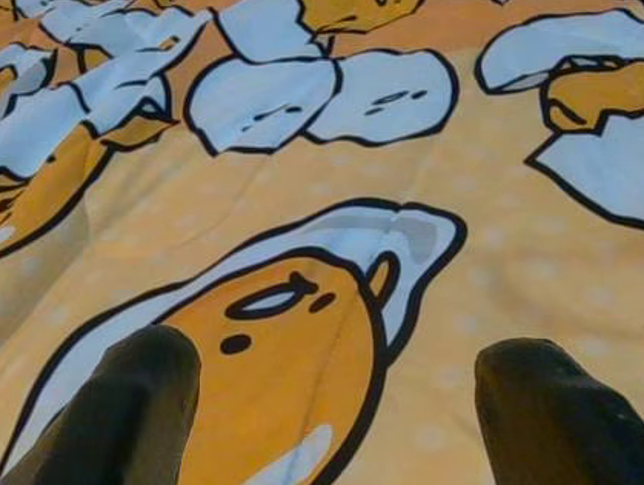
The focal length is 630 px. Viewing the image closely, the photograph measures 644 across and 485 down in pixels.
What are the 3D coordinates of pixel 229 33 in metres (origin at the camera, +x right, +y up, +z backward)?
(-0.074, 0.165, -0.510)

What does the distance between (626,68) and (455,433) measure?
277mm

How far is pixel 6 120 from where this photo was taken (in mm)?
425

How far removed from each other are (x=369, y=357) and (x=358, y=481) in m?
0.051

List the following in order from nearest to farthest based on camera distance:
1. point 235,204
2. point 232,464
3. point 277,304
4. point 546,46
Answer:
point 232,464, point 277,304, point 235,204, point 546,46

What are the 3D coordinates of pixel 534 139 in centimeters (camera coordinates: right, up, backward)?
(11.1, 5.3, -34.0)

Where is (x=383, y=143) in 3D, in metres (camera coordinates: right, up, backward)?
(0.033, 0.053, -0.355)

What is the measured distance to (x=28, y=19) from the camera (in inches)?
24.49

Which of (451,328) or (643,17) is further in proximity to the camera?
(643,17)

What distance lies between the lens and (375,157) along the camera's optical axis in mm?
344

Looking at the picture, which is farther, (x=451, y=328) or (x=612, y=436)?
(x=451, y=328)

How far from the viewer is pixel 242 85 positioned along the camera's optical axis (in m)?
0.442

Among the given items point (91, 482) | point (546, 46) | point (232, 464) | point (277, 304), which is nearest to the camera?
point (91, 482)

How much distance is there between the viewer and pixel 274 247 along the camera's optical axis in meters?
0.292

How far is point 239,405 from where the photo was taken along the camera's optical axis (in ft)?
0.738

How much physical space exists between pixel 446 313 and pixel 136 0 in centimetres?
50.1

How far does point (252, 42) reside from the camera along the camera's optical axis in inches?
19.49

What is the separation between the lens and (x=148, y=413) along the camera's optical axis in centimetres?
7.4

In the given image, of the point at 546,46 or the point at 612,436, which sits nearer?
the point at 612,436

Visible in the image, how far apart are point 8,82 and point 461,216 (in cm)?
39.4

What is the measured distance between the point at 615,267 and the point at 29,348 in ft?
0.812

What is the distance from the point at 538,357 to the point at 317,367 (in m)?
0.149

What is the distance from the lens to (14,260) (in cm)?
30.6
